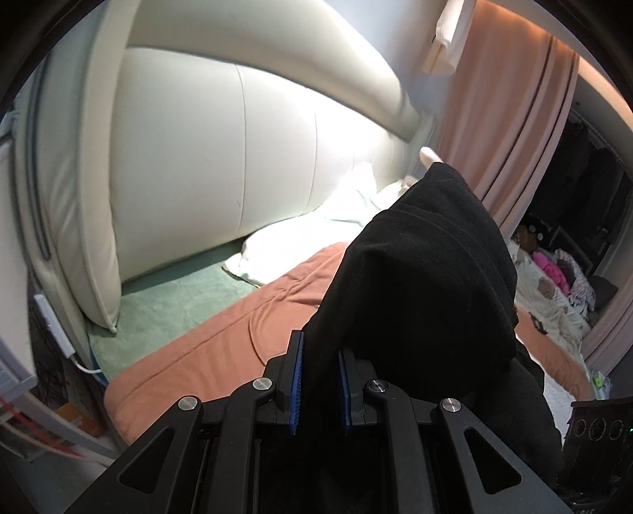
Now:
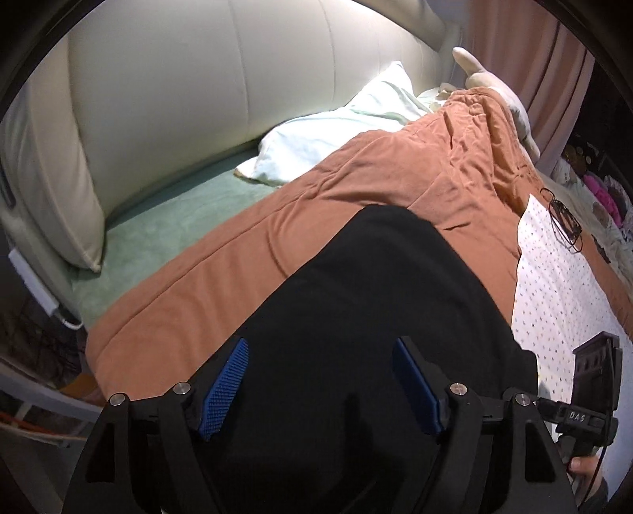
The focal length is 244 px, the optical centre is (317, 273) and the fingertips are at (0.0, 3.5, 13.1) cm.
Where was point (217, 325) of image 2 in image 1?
[217, 390]
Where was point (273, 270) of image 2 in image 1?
[253, 356]
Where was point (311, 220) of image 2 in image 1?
[280, 318]
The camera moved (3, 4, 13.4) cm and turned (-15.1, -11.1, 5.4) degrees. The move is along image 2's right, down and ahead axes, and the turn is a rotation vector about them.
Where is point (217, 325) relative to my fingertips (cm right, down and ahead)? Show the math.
Match in image 1: (217, 390)
Lens distortion: too large to triangulate
Depth: about 21.8 cm
Right of the camera: about -9.7 cm
Down from the camera: about 5.0 cm
From the fingertips = (right, down, depth) - fingertips = (-9.7, 5.0, 21.8) - (0.0, 3.5, 13.1) = (-9.7, 1.5, 8.7) cm
Is that point where the fingertips would close? no
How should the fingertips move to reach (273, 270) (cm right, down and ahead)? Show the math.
Match in image 1: (253, 356)
Lens distortion: too large to triangulate
Depth: about 27.4 cm
Right of the camera = (x - centre x) * depth / focal length = (273 - 317) * 27.4 / 244 = -4.9 cm
Down from the camera = (y - centre y) * depth / focal length = (270 - 273) * 27.4 / 244 = -0.3 cm
From the fingertips = (right, down, depth) - fingertips = (-4.9, -0.3, 27.4) - (0.0, 3.5, 13.1) = (-4.9, -3.8, 14.3) cm
Is that point where the fingertips would close? no
